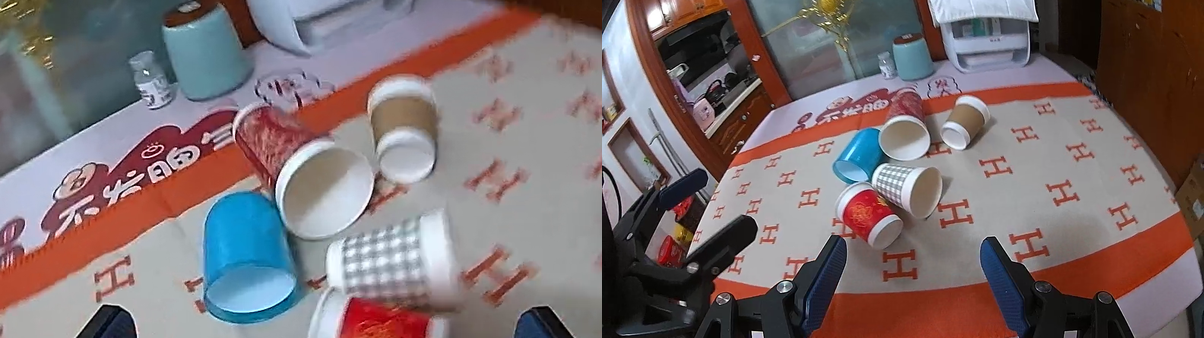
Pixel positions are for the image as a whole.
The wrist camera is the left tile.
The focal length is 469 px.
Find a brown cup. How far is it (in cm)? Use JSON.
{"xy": [403, 126], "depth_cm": 44.3}
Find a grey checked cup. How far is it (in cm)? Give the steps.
Position in the image: (391, 263)
Edges: (328, 285), (455, 257)
Size in pixels = √((455 - 328)² + (285 - 257)²) = 130 px
Physical size ≈ 9.2 cm
Distance = focal length · physical size / size in pixels = 469 · 9.2 / 130 = 33.2 cm
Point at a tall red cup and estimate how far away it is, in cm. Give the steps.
Position in the image: (304, 160)
Edges: (276, 205), (317, 133)
Size in pixels = √((317 - 276)² + (205 - 133)²) = 83 px
Physical size ≈ 7.3 cm
Distance = focal length · physical size / size in pixels = 469 · 7.3 / 83 = 41.2 cm
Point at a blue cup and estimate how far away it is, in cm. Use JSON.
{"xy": [247, 255], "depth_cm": 35.1}
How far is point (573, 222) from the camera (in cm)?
37.4
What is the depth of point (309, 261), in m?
0.414
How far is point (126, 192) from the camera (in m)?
0.571
